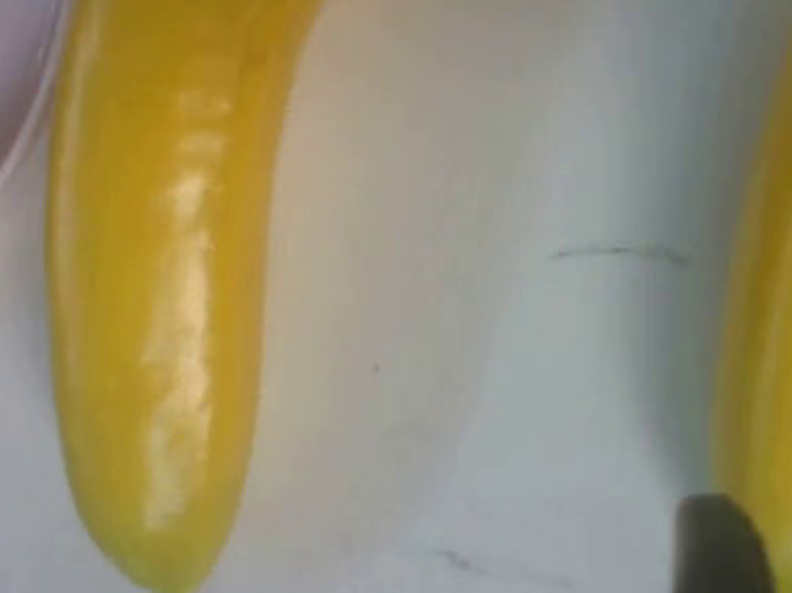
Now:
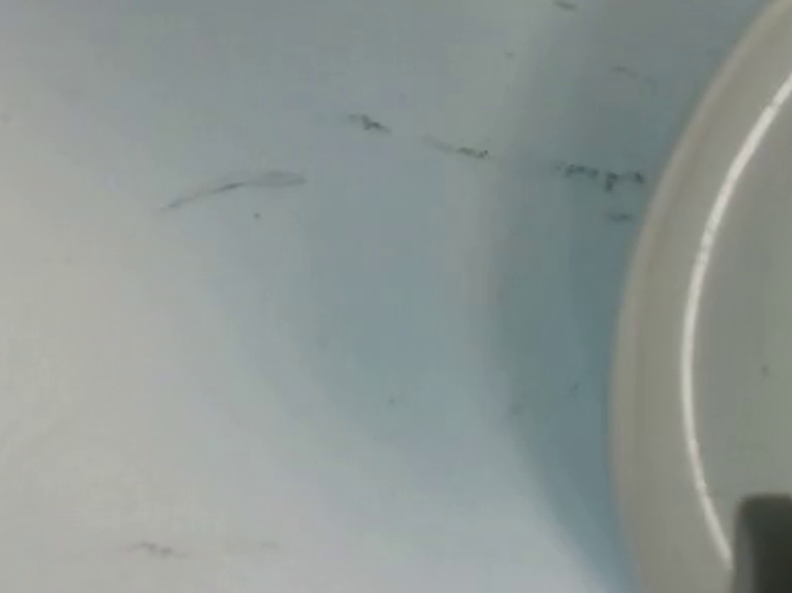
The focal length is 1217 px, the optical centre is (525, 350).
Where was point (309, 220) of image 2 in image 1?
[688, 288]
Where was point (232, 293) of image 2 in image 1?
[600, 335]
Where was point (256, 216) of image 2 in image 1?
[643, 274]
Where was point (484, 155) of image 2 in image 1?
out of view
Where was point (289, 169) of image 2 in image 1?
[684, 241]
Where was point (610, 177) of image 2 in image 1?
out of view
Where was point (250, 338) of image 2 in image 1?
[604, 378]
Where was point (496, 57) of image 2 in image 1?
out of view
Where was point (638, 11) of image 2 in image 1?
out of view
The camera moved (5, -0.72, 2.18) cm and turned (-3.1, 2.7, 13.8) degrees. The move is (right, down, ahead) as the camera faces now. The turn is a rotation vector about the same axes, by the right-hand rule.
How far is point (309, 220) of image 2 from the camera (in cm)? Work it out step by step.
In image 1: (688, 288)
Lens distortion: small
With the camera's turn undone = (688, 288) rotated by (3.1, -2.7, -13.8) degrees = (604, 193)
Parallax in x = 604 - 309 = 295 px
Pixels from centre = 604 - 525 = 79 px
Depth = (focal length * move right - pixels from centre * move ahead) / parallax = (1217 * 5 - 79 * 2.18) / 295 = (6085 - 172.22) / 295 = 5912.78 / 295 = 20.0 cm
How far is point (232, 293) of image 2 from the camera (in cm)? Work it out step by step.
In image 1: (600, 335)
Lens distortion: small
With the camera's turn undone = (600, 335) rotated by (3.1, -2.7, -13.8) degrees = (530, 259)
Parallax in x = 530 - 232 = 298 px
Pixels from centre = 530 - 525 = 5 px
Depth = (focal length * move right - pixels from centre * move ahead) / parallax = (1217 * 5 - 5 * 2.18) / 298 = (6085 - 10.9) / 298 = 6074.1 / 298 = 20.4 cm
